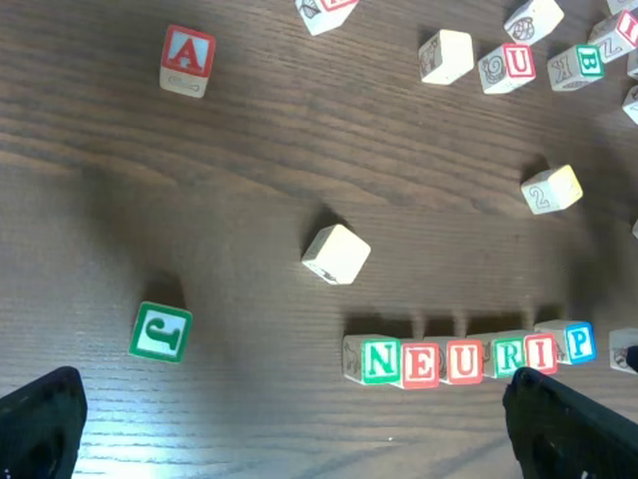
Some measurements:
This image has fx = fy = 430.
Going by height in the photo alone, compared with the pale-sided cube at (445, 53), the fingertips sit lower.
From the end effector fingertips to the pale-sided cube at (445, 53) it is 32 cm.
